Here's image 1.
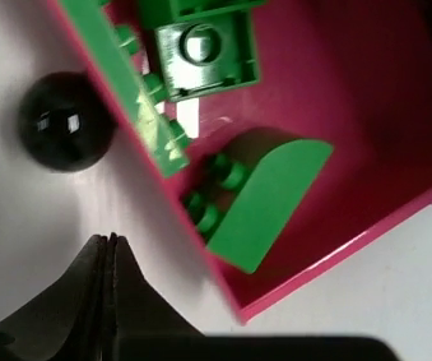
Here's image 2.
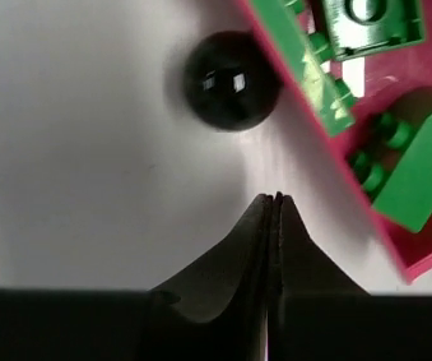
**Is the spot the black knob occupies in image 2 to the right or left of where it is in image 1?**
right

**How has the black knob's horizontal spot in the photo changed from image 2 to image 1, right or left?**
left

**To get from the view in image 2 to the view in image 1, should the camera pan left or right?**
right

